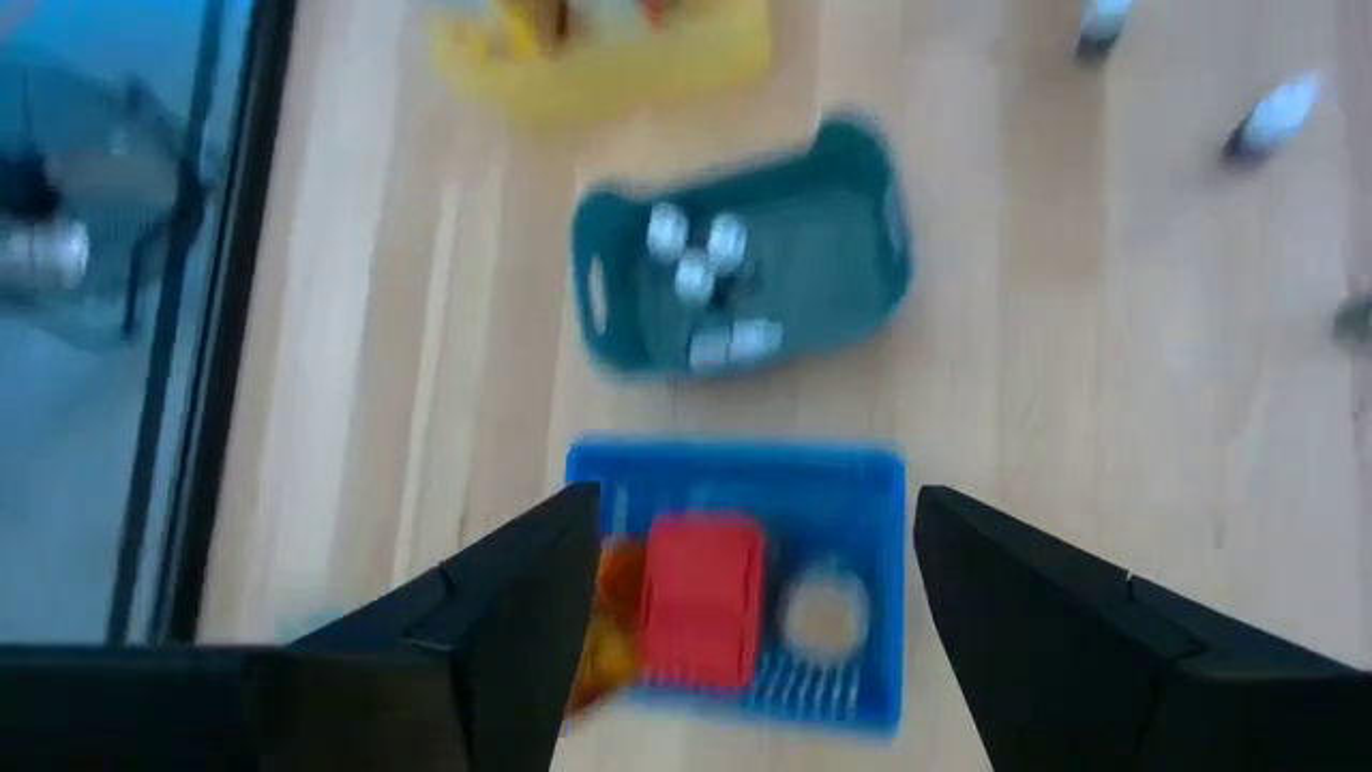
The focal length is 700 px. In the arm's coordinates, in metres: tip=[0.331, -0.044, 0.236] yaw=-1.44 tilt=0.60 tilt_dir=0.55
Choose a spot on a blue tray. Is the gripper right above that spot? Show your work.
Blue tray: pixel (777, 490)
Where the gripper would land: (848, 524)
Offset right in the image ≈ -0.034 m
Offset up in the image ≈ 0.018 m
Image right, in the arm's axes = (cos(yaw), sin(yaw)) = (cos(-1.44), sin(-1.44)) = (0.130, -0.991)
Image up, in the arm's axes = (-sin(yaw), cos(yaw)) = (0.991, 0.130)
Move = offset right * image right + offset up * image up = -0.034 * (0.130, -0.991) + 0.018 * (0.991, 0.130) = (0.013, 0.036) m
Goal = tip + move = (0.331, -0.044) + (0.013, 0.036) = (0.344, -0.008) m
Length of the move = sqrt(0.013^2 + 0.036^2) = 0.038 m
Lined up (within 0.02 m)? 0.038 >= 0.02, so no
